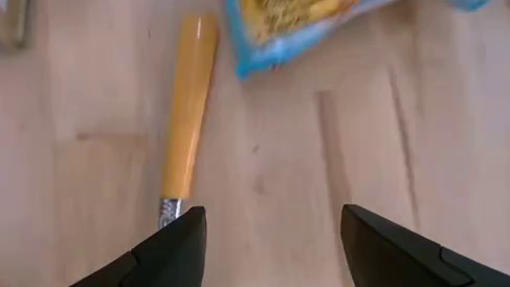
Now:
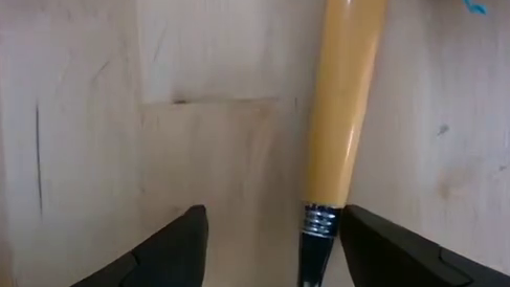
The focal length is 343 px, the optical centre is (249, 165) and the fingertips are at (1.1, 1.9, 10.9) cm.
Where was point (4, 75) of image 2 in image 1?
out of view
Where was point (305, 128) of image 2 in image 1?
[165, 151]
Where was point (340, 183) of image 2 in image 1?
[184, 181]
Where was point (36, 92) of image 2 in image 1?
out of view
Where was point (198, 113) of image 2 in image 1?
[93, 145]
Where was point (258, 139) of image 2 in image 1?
[134, 160]
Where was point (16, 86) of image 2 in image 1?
out of view
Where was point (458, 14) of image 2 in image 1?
[262, 78]
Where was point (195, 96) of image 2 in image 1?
[91, 134]
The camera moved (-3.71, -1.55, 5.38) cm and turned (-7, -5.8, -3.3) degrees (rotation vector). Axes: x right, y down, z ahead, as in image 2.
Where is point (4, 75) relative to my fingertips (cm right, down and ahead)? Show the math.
Same point in image 1: out of view, so can't triangulate
Depth ≈ 9.9 cm
Right of the camera = (x - centre x) · depth / focal length = (4 - 249) · 9.9 / 343 = -7.1 cm
Down from the camera = (y - centre y) · depth / focal length = (75 - 165) · 9.9 / 343 = -2.6 cm
Offset = (right, down, depth) - fingertips = (-7.1, -2.6, 9.9) - (1.1, 1.9, 10.9) = (-8.2, -4.5, -1.0) cm
Is that point where the fingertips would close? no
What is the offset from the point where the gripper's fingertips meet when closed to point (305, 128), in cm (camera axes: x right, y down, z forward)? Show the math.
Same point in image 1: (165, 151)
Lens distortion: small
Without the rotation = (165, 151) rotated by (7, 5.8, 3.3) degrees = (202, 105)
Parallax in x = 202 - 305 = -103 px
Pixels from centre = 202 - 249 = -47 px
Depth = (focal length · move right - pixels from centre · move ahead) / parallax = (343 · (-3.71) - (-47) · 5.38) / (-103) = (-1272.53 - (-252.86)) / (-103) = -1019.67 / (-103) = 9.9 cm
Right of the camera = (x - centre x) · depth / focal length = (305 - 249) · 9.9 / 343 = 1.6 cm
Down from the camera = (y - centre y) · depth / focal length = (128 - 165) · 9.9 / 343 = -1.1 cm
Offset = (right, down, depth) - fingertips = (1.6, -1.1, 9.9) - (1.1, 1.9, 10.9) = (0.5, -3.0, -1.0) cm
Is that point where the fingertips would close? no
